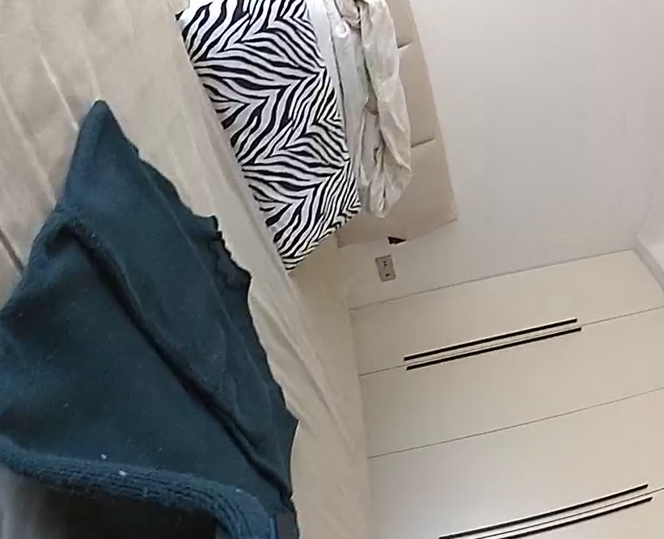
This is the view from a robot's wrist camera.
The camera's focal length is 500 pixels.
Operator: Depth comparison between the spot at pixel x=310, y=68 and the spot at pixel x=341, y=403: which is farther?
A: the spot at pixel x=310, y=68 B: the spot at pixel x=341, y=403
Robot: B: the spot at pixel x=341, y=403
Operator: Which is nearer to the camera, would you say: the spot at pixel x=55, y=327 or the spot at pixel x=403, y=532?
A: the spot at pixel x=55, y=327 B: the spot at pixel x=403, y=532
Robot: A: the spot at pixel x=55, y=327
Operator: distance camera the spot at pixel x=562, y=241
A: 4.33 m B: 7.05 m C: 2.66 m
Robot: C: 2.66 m
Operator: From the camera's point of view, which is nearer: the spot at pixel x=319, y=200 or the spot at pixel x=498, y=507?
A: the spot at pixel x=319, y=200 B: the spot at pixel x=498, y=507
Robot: A: the spot at pixel x=319, y=200
